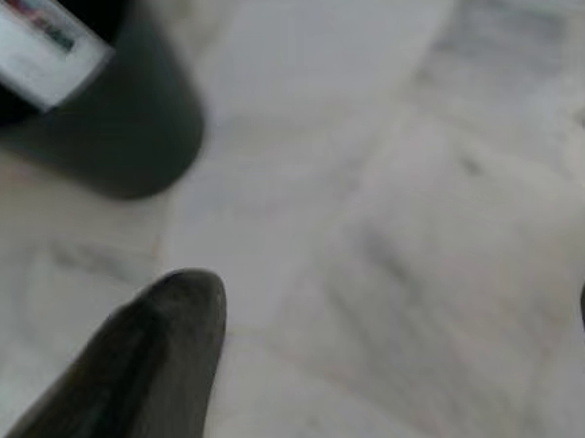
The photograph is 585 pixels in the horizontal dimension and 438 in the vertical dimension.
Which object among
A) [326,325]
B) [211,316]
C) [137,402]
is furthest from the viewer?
[326,325]

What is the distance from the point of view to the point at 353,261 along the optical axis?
0.74 m

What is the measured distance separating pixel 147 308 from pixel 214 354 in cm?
2.5

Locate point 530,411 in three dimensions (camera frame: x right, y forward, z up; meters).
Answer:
(0.290, 0.637, -0.236)

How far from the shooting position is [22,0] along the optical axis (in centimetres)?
68.6

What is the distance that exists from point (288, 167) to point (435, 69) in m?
0.27

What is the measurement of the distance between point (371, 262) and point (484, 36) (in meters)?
0.40

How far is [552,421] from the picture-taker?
24.82 inches

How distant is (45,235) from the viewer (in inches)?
34.14

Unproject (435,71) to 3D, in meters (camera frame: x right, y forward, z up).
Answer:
(0.214, 0.821, 0.222)

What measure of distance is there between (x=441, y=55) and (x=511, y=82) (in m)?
0.11

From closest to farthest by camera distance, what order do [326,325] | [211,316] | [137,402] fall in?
1. [137,402]
2. [211,316]
3. [326,325]

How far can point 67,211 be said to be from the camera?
871 millimetres

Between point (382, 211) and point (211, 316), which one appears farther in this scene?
point (382, 211)

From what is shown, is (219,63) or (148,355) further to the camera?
(219,63)

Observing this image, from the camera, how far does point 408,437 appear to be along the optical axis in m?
0.65

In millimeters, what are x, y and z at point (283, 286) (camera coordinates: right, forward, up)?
(-13, 747, -93)

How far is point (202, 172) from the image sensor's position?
2.768 feet

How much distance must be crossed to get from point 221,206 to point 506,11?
53.1 cm

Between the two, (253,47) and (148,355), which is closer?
(148,355)

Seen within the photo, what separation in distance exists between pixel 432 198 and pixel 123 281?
469 mm

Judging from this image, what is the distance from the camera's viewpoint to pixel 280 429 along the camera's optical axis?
0.68 m

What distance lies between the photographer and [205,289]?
0.09m
